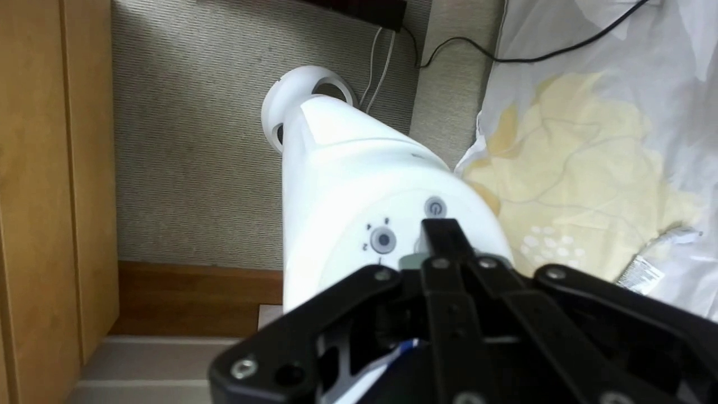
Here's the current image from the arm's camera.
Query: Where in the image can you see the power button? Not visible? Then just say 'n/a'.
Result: (435,209)
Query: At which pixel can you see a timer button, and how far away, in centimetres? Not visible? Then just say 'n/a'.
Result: (383,240), 19.3 cm
